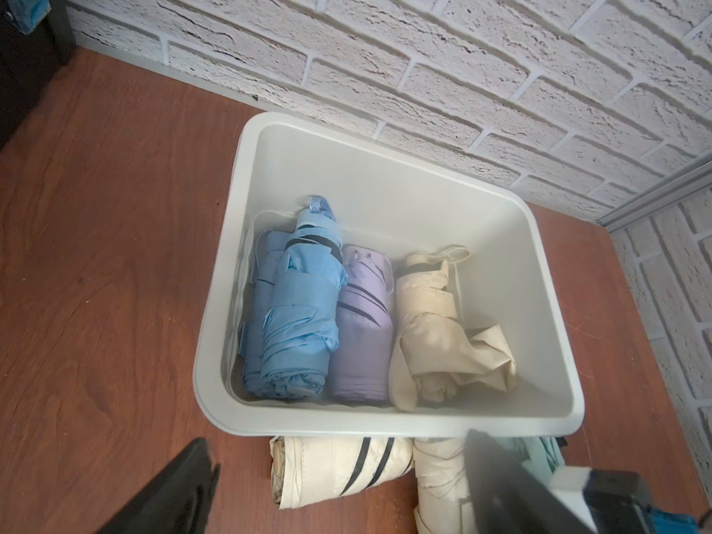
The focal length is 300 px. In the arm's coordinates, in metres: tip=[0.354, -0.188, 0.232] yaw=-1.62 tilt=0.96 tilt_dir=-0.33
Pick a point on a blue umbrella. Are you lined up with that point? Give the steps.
Blue umbrella: pixel (301, 330)
Spot straight below the gripper: (291, 438)
Offset right in the picture ≈ 0.013 m
Offset up in the picture ≈ 0.068 m
Picture right, in the arm's axes = (cos(yaw), sin(yaw)) = (cos(-1.62), sin(-1.62)) = (-0.049, -0.999)
Picture up, in the arm's axes = (-sin(yaw), cos(yaw)) = (0.999, -0.049)
Move = offset right * picture right + offset up * picture up = 0.013 * (-0.049, -0.999) + 0.068 * (0.999, -0.049) = (0.067, -0.016) m
Goal = tip + move = (0.354, -0.188) + (0.067, -0.016) = (0.421, -0.204) m
Length of the move = sqrt(0.067^2 + (-0.016)^2) = 0.069 m
Lined up (within 0.02 m)? 0.069 >= 0.02, so no
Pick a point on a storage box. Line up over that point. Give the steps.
Storage box: pixel (404, 204)
Spot straight below the gripper: (291, 438)
Offset right in the picture ≈ 0.119 m
Offset up in the picture ≈ 0.208 m
Picture right, in the arm's axes = (cos(yaw), sin(yaw)) = (cos(-1.62), sin(-1.62)) = (-0.049, -0.999)
Picture up, in the arm's axes = (-sin(yaw), cos(yaw)) = (0.999, -0.049)
Move = offset right * picture right + offset up * picture up = 0.119 * (-0.049, -0.999) + 0.208 * (0.999, -0.049) = (0.202, -0.129) m
Goal = tip + move = (0.354, -0.188) + (0.202, -0.129) = (0.556, -0.317) m
Length of the move = sqrt(0.202^2 + (-0.129)^2) = 0.240 m
Lined up already (within 0.02 m)? 0.240 >= 0.02, so no
